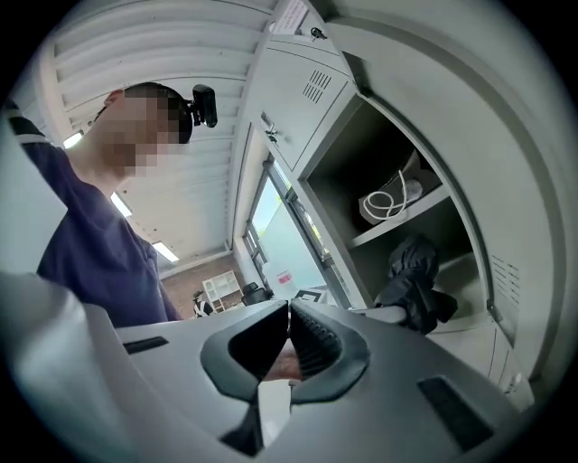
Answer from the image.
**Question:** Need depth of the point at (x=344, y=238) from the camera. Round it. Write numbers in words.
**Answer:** Thirty-four centimetres

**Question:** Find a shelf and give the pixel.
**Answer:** (x=412, y=215)

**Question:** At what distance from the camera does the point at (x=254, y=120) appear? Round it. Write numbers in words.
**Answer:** Forty-three centimetres

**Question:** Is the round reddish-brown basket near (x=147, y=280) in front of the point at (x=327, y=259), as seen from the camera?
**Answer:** No round reddish-brown basket in this image

